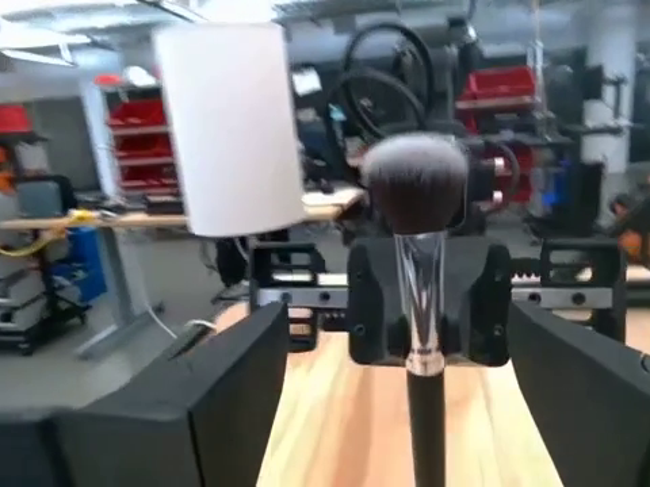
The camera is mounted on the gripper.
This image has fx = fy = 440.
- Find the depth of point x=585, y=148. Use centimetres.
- 334.1cm.
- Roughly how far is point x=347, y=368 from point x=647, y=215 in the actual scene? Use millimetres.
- 457mm.
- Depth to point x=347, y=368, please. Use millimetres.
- 533mm.
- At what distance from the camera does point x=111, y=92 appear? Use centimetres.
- 403.4cm.
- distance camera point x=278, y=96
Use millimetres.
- 548mm.
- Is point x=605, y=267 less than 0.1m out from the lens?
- No.
